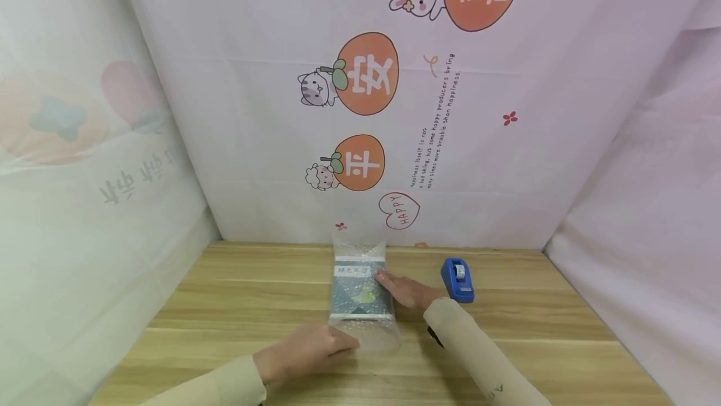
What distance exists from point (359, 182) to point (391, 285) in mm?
281

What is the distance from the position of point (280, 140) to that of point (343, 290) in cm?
42.5

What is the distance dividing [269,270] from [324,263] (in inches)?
5.84

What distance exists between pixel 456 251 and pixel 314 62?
68.3cm

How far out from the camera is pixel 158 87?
1.840 ft

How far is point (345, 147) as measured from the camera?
62.0cm

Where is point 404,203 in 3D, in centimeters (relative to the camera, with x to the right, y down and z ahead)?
(13.5, 0.3, 71.3)

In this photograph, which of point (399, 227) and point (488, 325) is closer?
point (488, 325)

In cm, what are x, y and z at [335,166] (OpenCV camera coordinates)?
(-4.4, -9.7, 65.2)

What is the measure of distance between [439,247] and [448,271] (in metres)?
0.150

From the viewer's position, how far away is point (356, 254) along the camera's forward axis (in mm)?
753

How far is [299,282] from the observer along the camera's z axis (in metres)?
0.673

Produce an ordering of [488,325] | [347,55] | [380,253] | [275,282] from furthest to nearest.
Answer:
[380,253], [275,282], [488,325], [347,55]

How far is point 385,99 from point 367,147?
120 mm

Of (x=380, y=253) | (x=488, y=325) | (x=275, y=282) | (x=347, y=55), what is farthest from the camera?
(x=380, y=253)

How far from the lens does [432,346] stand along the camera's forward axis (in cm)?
53.9

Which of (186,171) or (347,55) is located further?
(186,171)

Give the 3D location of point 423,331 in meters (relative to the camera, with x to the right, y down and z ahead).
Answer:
(0.148, 0.305, 0.572)

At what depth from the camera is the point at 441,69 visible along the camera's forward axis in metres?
0.520

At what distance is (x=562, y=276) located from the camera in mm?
721

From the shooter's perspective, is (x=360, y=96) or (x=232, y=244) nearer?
(x=360, y=96)

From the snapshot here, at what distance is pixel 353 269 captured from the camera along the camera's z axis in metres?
0.715

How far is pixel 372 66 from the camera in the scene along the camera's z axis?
518 mm
